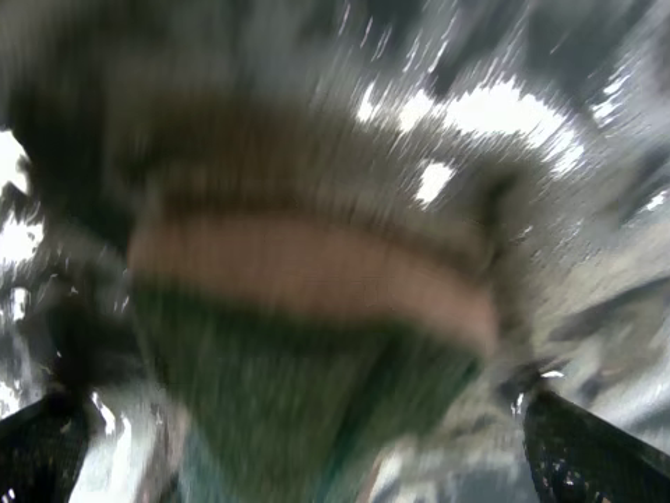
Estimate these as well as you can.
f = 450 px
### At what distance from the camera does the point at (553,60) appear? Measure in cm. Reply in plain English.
The picture puts the point at (553,60) at a depth of 6.4 centimeters.

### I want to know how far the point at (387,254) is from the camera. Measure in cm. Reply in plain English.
The point at (387,254) has a depth from the camera of 8.0 centimeters.

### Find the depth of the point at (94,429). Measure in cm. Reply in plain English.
The camera's distance to the point at (94,429) comes out to 9.4 centimeters.

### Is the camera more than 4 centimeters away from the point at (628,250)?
Yes

